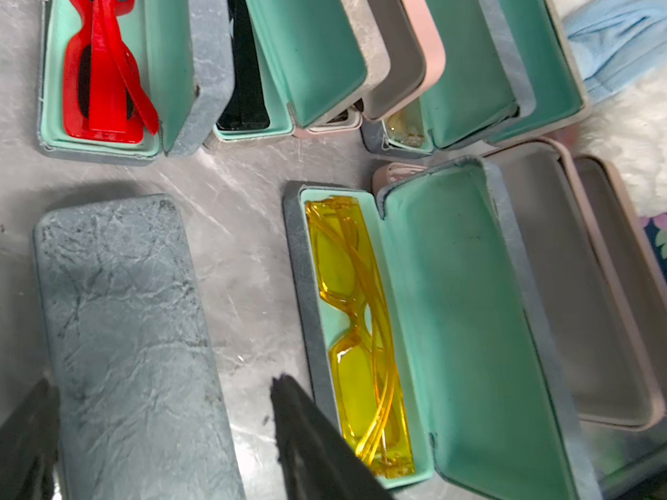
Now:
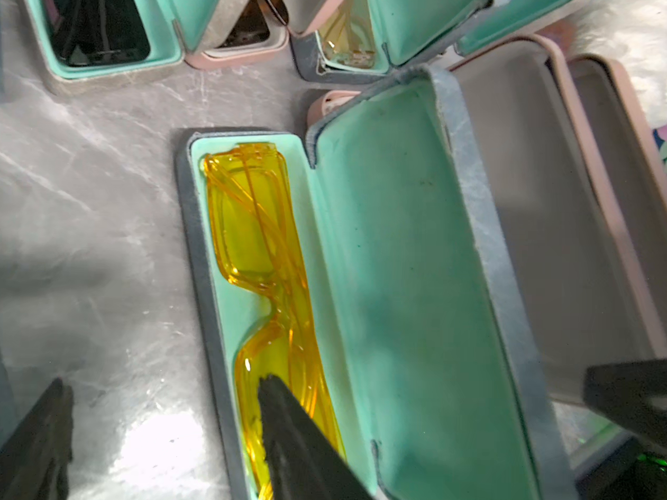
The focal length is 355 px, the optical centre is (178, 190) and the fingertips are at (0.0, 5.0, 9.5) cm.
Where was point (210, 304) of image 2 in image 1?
[314, 311]
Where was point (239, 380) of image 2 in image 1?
[333, 371]
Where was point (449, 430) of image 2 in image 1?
[492, 424]
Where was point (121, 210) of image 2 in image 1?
[248, 235]
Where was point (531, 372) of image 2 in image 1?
[558, 376]
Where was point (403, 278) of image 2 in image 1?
[455, 305]
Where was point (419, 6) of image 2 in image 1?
[458, 106]
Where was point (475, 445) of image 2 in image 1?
[513, 433]
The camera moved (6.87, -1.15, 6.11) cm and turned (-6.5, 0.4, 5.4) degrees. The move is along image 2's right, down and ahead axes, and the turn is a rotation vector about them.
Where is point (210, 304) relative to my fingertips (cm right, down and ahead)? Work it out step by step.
Same point in image 1: (314, 311)
Lens distortion: small
With the camera's turn undone = (314, 311) rotated by (6.5, -0.4, -5.4) degrees = (316, 255)
Disparity in x = 316 − 210 = 106 px
Pixels from centre = 316 − 178 = 138 px
Depth = (focal length × move right − pixels from centre × move ahead) ÷ disparity = (355 × 6.87 − 138 × 6.11) ÷ 106 = (2438.85 − 843.18) ÷ 106 = 1595.67 ÷ 106 = 15.1 cm
Right of the camera ≈ 1.3 cm
Down from the camera ≈ 4.6 cm
From the fingertips = (right, down, depth) − fingertips = (1.3, 4.6, 15.1) − (0.0, 5.0, 9.5) = (1.3, -0.4, 5.6) cm
Between the fingers? no
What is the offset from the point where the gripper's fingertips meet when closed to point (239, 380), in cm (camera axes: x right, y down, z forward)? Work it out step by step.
Same point in image 1: (333, 371)
Lens distortion: small
With the camera's turn undone = (333, 371) rotated by (6.5, -0.4, -5.4) degrees = (337, 308)
Disparity in x = 337 − 239 = 98 px
Pixels from centre = 337 − 178 = 159 px
Depth = (focal length × move right − pixels from centre × move ahead) ÷ disparity = (355 × 6.87 − 159 × 6.11) ÷ 98 = (2438.85 − 971.49) ÷ 98 = 1467.36 ÷ 98 = 15.0 cm
Right of the camera ≈ 2.6 cm
Down from the camera ≈ 7.5 cm
From the fingertips = (right, down, depth) − fingertips = (2.6, 7.5, 15.0) − (0.0, 5.0, 9.5) = (2.6, 2.5, 5.5) cm
Between the fingers? no
